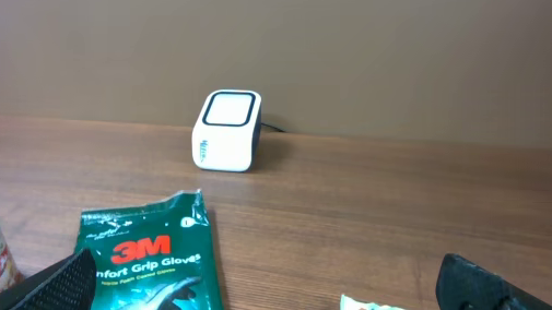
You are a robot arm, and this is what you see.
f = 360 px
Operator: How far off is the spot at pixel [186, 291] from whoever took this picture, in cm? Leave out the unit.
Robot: 30.1
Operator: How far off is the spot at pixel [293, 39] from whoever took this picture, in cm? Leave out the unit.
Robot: 56.6
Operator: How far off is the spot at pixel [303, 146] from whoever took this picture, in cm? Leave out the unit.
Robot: 59.3
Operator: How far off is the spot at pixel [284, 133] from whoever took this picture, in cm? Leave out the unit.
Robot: 63.9
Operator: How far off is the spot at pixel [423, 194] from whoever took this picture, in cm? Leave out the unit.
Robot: 46.2
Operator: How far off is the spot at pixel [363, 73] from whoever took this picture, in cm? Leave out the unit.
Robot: 57.2
